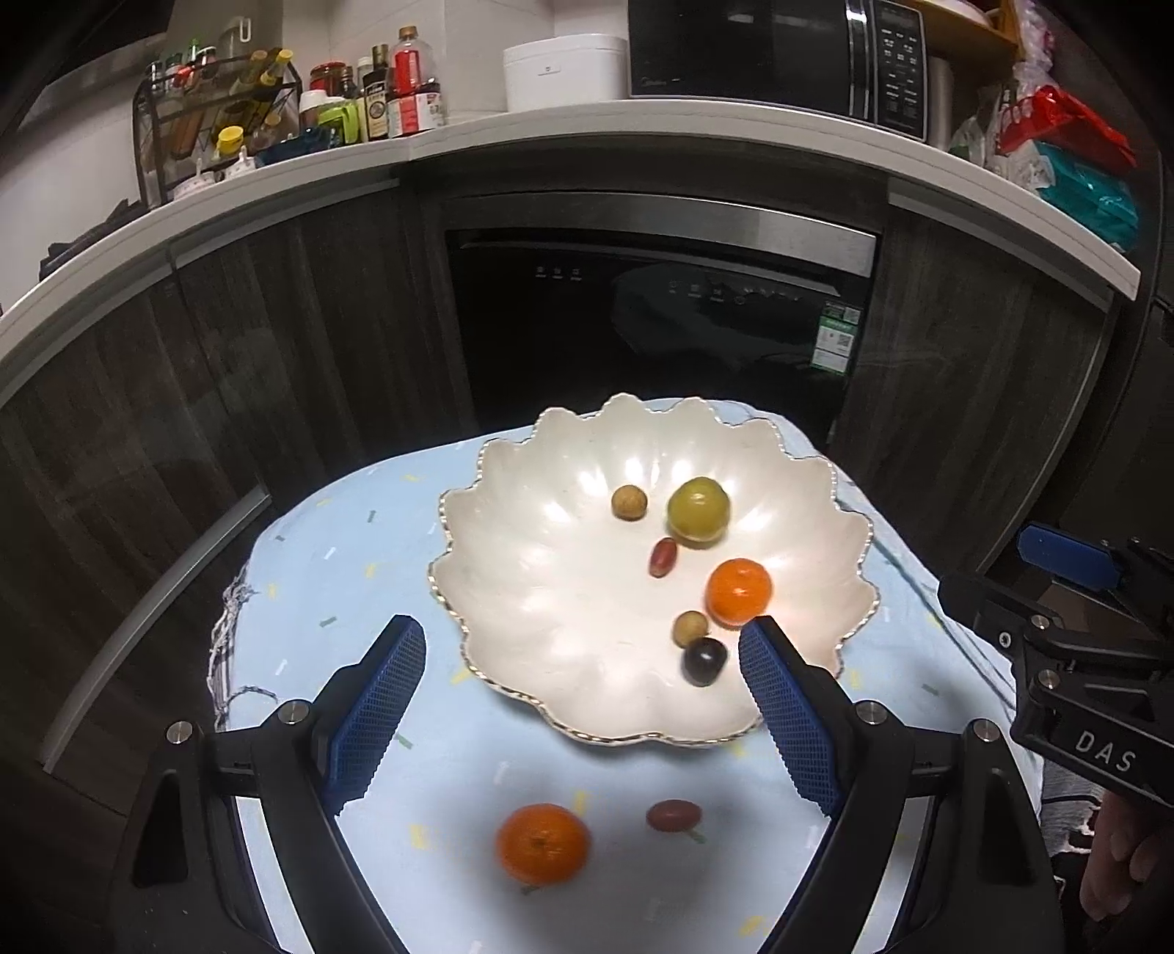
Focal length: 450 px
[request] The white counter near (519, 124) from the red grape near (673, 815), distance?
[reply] 66 centimeters
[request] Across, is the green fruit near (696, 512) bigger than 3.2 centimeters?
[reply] yes
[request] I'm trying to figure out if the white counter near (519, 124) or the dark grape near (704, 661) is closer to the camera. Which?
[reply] the dark grape
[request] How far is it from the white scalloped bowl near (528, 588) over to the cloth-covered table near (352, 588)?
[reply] 14 centimeters
